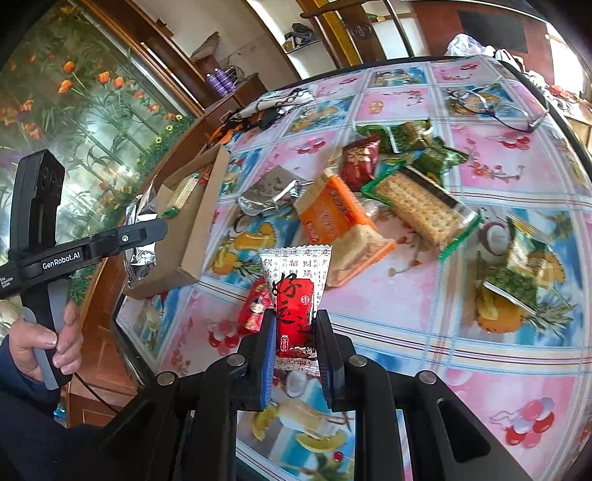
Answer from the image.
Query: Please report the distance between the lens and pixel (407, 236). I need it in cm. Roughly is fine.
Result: Approximately 19 cm
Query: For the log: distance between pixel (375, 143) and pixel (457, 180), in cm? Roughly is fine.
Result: Approximately 10 cm
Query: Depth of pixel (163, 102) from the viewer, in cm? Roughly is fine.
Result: Approximately 111 cm
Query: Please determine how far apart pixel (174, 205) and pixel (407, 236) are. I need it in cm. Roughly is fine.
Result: Approximately 42 cm
